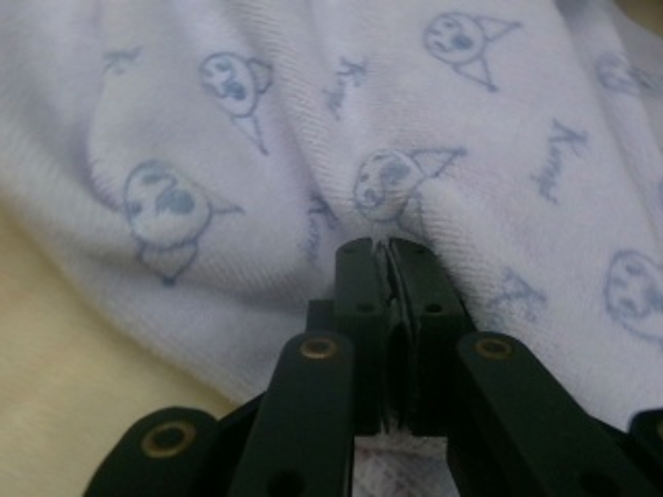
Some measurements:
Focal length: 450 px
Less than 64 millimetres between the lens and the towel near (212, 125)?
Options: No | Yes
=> No
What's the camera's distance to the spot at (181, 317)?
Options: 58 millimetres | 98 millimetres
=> 98 millimetres
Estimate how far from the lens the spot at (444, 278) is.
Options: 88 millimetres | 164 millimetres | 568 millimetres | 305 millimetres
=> 88 millimetres
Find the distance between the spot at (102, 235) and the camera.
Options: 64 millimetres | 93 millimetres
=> 93 millimetres
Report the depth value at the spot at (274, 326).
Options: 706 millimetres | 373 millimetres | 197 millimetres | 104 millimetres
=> 104 millimetres
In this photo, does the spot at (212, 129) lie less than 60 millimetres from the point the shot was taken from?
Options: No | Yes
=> No
